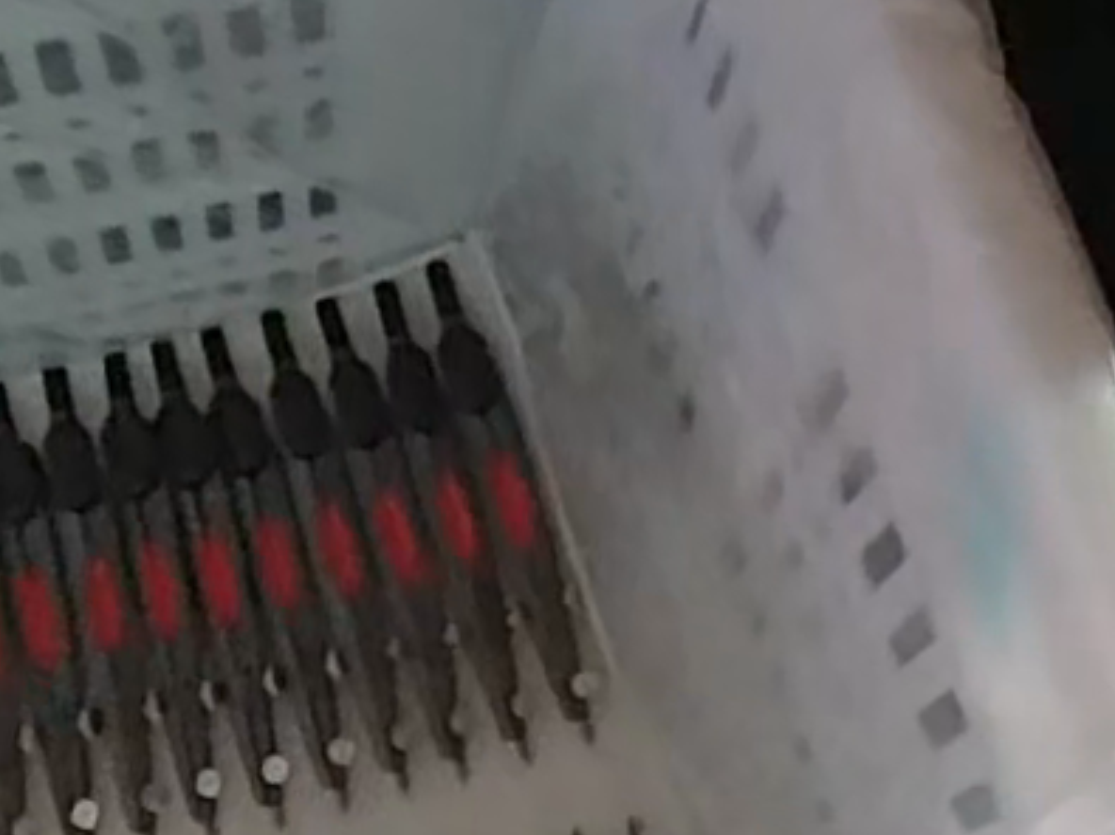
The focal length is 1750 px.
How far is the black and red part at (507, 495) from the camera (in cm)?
44.6
